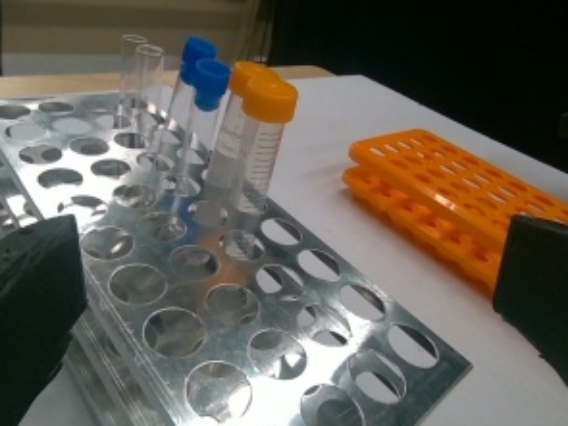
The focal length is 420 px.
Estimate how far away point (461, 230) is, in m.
0.295
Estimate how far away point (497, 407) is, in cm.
22.4
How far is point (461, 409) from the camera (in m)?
0.218
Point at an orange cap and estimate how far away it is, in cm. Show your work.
Position in the image: (270, 95)
Endpoints: (243, 100), (295, 100)
Apparent size = 295 - 243 = 52 px
Actual size ≈ 2.0 cm
Distance from the camera = focal length * actual size / apparent size = 420 * 2.0 / 52 = 16.2 cm
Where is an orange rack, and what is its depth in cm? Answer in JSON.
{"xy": [447, 197], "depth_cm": 31.0}
